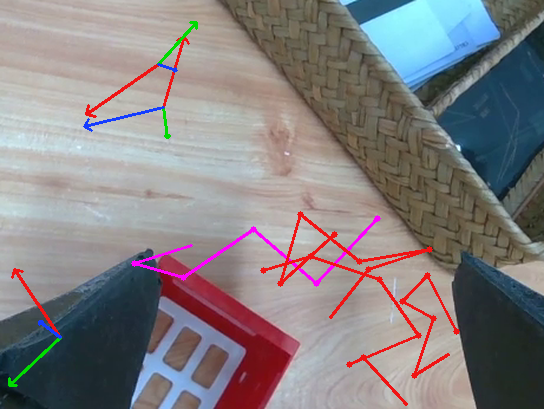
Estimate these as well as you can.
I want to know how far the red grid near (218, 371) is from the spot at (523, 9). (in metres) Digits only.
0.306
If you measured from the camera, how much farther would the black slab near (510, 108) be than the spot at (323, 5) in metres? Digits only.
0.082
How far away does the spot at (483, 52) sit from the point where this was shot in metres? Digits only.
0.305
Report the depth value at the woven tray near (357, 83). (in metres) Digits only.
0.227
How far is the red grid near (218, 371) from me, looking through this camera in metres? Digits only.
0.220
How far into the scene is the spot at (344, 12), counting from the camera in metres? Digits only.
0.210
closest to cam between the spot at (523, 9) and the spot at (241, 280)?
spot at (241, 280)
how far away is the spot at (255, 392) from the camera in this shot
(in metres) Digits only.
0.205
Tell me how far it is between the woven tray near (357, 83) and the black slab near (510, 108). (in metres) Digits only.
0.125
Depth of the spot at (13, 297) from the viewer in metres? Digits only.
0.205
